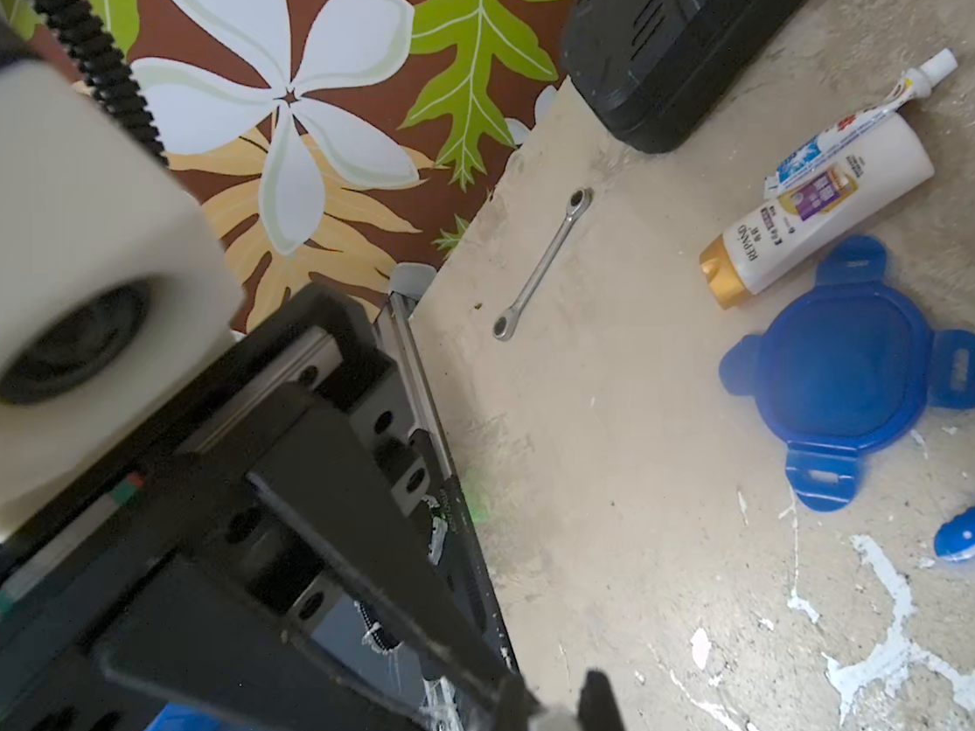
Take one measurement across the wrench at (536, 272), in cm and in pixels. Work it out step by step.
Real size: about 14.1 cm
Edge pixels: (497, 339), (587, 188)
Size in pixels = sqrt((587 - 497)^2 + (339 - 188)^2) = 176 px
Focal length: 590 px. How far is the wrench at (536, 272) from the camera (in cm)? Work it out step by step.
Depth = focal length * real size / size in pixels = 590 * 14.1 / 176 = 47.3 cm
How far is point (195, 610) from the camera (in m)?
0.103
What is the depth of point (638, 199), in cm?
44.2
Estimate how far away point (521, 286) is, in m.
0.521
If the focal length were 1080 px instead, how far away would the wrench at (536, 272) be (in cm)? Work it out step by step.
Depth = focal length * real size / size in pixels = 1080 * 14.1 / 176 = 86.5 cm
